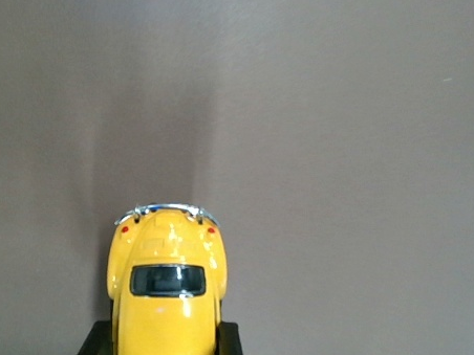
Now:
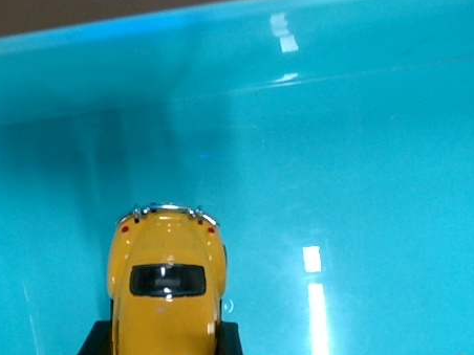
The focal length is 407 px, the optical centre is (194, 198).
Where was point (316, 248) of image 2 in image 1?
out of view
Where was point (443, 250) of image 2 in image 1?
out of view
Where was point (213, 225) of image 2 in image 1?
moved
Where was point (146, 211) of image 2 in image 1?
moved
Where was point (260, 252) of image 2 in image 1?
out of view
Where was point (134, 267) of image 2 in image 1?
moved
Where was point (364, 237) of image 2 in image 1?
out of view
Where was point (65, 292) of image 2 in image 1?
out of view
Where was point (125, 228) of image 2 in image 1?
moved
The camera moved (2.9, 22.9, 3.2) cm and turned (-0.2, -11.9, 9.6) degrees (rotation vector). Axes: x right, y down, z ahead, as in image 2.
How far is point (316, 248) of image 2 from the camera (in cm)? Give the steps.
Same point in image 1: out of view, so can't triangulate
Depth by eye ≈ 21.0 cm
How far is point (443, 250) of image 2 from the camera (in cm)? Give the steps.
Same point in image 1: out of view, so can't triangulate
Depth by eye ≈ 20.7 cm
